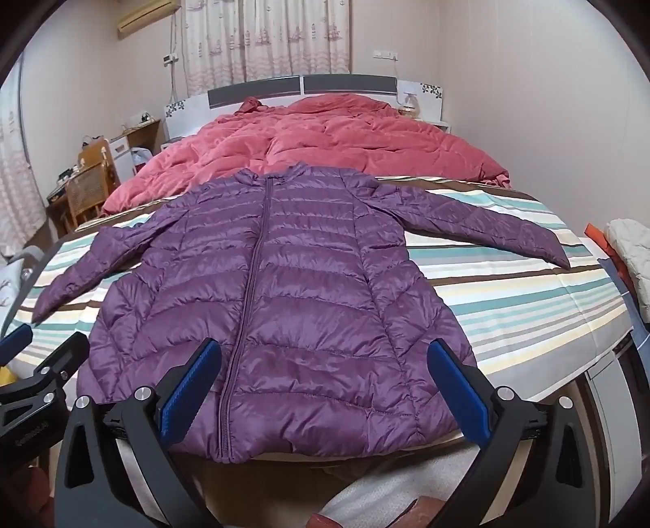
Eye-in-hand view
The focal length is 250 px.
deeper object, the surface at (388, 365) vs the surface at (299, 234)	surface at (299, 234)
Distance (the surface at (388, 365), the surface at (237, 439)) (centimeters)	13.9
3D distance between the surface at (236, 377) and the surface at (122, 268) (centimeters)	31.6
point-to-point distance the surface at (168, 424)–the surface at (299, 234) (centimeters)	30.2
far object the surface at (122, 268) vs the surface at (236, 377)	surface at (122, 268)
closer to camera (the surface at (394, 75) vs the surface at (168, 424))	surface at (168, 424)
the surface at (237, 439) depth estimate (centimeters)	14.0
